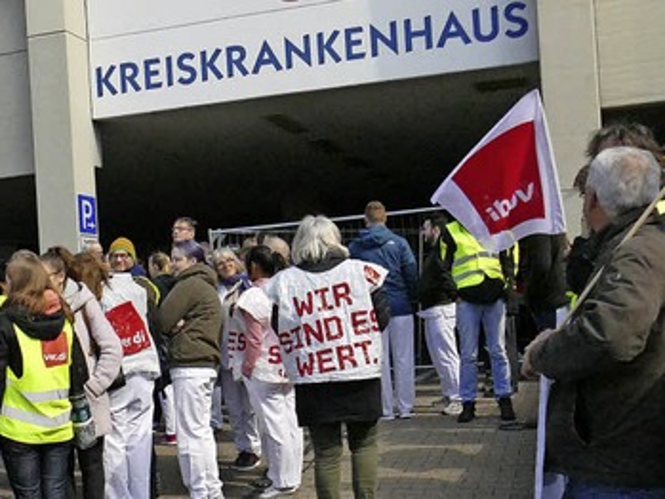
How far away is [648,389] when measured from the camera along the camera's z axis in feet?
9.64

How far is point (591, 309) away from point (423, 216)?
868cm

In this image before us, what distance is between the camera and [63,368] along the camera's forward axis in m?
5.02

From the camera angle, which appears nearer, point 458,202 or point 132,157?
point 458,202

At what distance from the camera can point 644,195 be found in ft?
10.1

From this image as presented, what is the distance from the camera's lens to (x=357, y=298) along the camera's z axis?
5.40 metres

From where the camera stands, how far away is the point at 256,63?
12.2 m

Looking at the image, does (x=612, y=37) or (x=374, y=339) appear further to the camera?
(x=612, y=37)

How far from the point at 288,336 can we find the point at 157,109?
26.0ft

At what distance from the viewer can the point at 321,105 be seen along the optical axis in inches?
520

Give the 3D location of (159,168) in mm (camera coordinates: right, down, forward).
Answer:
(-3290, -1536, 18009)

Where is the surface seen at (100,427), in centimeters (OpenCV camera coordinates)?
(-133, 102, 544)

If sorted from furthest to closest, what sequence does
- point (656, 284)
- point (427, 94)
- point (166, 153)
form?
point (166, 153) → point (427, 94) → point (656, 284)

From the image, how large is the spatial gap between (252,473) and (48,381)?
2.69 meters

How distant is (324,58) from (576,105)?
10.3 feet

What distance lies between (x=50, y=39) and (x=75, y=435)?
8.49 metres

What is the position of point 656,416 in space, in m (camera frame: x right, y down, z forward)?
(1.00, 0.51, 2.95)

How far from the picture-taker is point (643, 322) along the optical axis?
2758mm

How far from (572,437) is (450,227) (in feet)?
17.1

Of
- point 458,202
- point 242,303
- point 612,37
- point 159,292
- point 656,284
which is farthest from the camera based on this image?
point 612,37

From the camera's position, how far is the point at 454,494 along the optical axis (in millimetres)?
6167

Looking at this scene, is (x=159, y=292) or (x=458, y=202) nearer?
(x=458, y=202)

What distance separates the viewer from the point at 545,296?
21.7ft
